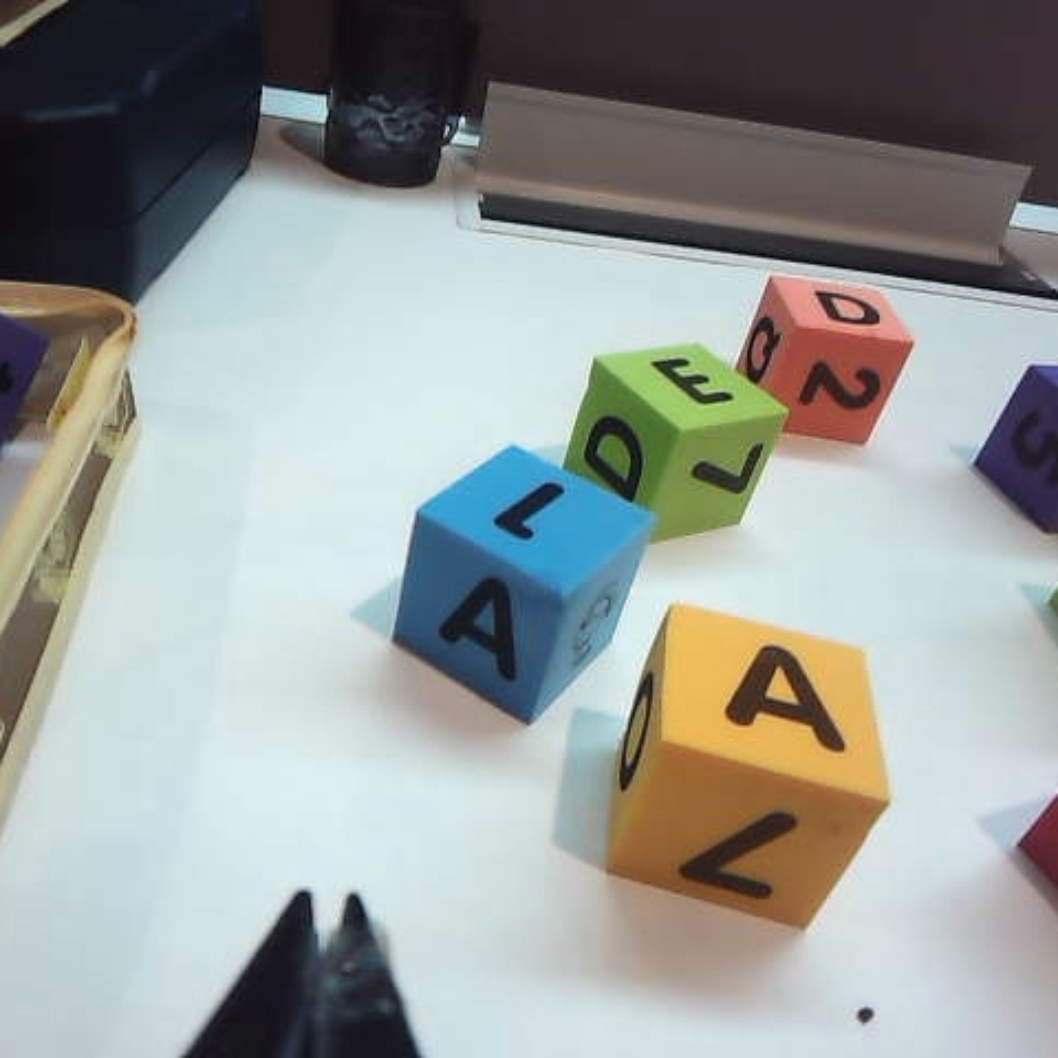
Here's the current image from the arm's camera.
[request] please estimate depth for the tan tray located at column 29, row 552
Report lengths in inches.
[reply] 9.6 inches
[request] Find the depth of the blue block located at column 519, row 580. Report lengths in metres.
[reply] 0.262 metres
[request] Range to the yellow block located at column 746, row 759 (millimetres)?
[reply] 218 millimetres
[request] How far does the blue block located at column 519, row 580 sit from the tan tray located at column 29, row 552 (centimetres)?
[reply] 12.2 centimetres
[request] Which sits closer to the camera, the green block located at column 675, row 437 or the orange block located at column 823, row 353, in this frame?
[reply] the green block
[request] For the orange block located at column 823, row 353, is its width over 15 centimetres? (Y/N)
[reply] N
